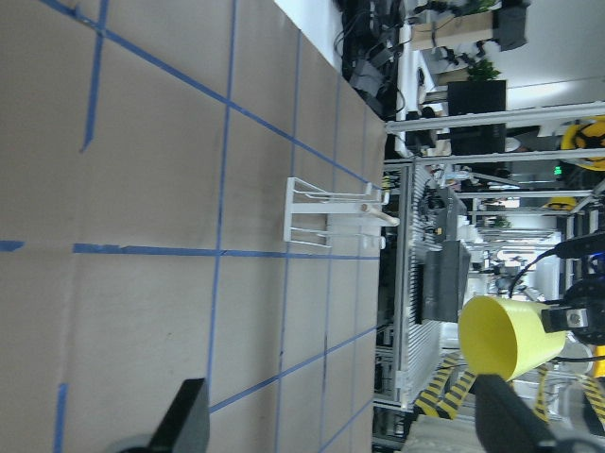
Of the point at (19,77) and the point at (319,339), the one sitting further away is the point at (319,339).
In camera coordinates, the point at (136,29) has a depth of 578 mm.
Between the point at (136,29) and the point at (102,347), the distance is 413 mm.
The point at (102,347) has a depth from the camera of 541 mm.
In terms of distance to the camera, between the point at (163,137) and the point at (278,223) the larger belongs to the point at (278,223).
The depth of the point at (132,23) is 571 mm.
The distance separating the point at (132,23) and the point at (319,339) is roughly 809 mm.
